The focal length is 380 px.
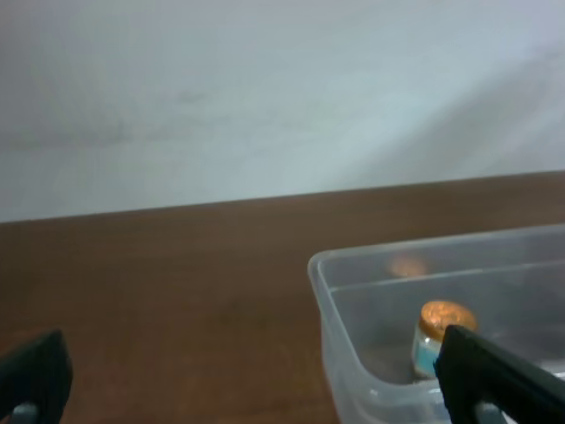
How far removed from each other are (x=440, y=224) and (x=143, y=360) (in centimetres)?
41.4

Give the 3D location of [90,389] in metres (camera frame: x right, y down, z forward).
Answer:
(-0.159, 0.147, 0.304)

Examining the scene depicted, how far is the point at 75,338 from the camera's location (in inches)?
14.07

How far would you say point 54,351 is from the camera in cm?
8.5

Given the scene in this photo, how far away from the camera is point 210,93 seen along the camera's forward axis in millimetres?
558

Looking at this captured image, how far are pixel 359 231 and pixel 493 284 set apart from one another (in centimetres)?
21.2

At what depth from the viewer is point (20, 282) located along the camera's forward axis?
1.456ft

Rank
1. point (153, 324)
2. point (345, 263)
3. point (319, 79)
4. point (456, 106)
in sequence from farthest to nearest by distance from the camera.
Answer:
point (456, 106), point (319, 79), point (153, 324), point (345, 263)

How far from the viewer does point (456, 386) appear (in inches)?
3.54

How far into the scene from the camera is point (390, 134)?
626mm

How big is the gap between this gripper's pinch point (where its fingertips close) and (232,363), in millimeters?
255

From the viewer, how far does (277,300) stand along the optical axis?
1.316ft

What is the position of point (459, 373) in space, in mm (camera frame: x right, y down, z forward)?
(40, 36, 88)

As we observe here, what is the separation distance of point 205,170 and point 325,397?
1.327 feet

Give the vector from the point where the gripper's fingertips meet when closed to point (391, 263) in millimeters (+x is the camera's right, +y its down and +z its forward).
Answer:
(92, 6, 211)

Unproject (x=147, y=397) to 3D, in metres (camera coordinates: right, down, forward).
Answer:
(-0.108, 0.149, 0.298)

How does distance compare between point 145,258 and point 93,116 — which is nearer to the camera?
point 145,258

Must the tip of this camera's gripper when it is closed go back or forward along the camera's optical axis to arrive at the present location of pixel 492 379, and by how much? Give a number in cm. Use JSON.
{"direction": "back", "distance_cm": 1.8}

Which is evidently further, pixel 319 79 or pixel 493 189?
pixel 493 189

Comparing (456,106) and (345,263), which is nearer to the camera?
(345,263)

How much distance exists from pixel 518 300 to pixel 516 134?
41.9 centimetres

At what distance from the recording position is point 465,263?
318 millimetres

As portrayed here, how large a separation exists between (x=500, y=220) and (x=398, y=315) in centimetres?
30.1

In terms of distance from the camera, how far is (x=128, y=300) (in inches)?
16.03

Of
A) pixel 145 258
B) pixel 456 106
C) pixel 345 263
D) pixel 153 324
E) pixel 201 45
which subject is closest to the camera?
pixel 345 263

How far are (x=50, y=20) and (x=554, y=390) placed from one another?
622 mm

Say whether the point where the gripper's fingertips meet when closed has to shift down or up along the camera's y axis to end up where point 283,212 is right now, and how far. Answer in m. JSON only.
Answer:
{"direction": "up", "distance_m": 0.033}
